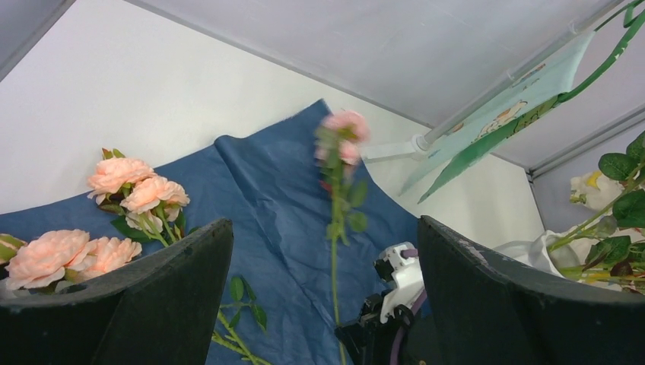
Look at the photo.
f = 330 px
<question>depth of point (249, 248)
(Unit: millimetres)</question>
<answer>Point (249, 248) sits about 476 millimetres away.</answer>
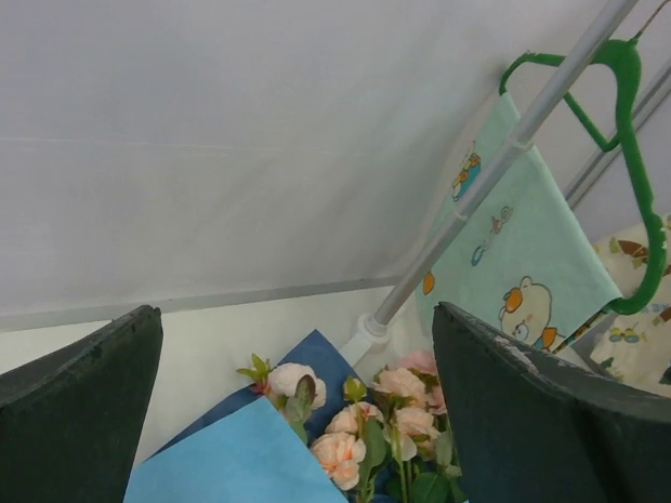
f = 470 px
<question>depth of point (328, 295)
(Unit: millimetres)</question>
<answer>Point (328, 295) sits about 759 millimetres away.</answer>
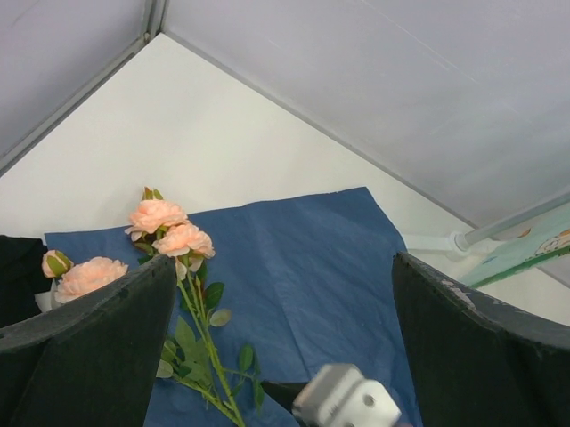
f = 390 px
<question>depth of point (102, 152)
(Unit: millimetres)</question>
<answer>Point (102, 152) sits about 545 millimetres away.</answer>
